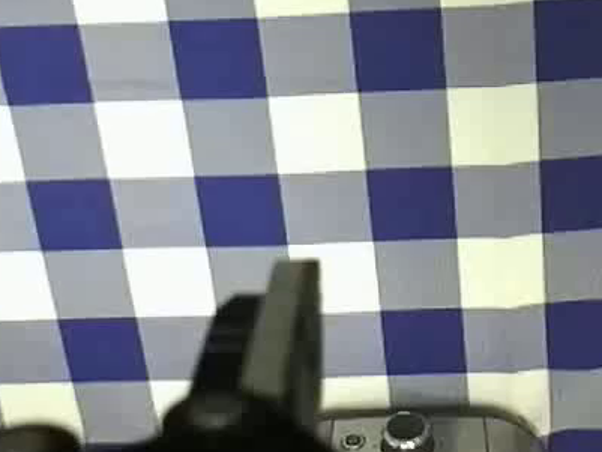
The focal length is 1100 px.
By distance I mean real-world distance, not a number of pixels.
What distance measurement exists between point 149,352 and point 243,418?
0.51 metres

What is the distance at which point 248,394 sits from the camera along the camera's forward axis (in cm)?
11.9

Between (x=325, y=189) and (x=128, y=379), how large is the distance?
16.2 cm

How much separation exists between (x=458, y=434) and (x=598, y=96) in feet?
0.62

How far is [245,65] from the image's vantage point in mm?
539

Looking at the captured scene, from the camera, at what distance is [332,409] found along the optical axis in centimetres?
61.6

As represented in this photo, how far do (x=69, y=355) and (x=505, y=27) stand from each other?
299 mm

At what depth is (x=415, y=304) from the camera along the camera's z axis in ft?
1.92

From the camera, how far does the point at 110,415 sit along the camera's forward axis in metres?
0.64

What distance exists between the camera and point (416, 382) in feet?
1.99

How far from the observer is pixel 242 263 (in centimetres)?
58.7

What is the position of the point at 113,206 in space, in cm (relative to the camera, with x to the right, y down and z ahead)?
(-9.6, -1.1, 58.2)

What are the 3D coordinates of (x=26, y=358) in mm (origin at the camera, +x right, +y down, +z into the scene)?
(-150, 72, 630)

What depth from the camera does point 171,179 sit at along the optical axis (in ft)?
1.87

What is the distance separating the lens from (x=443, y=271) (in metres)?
0.57

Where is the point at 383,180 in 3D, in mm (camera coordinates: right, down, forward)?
(42, -23, 555)
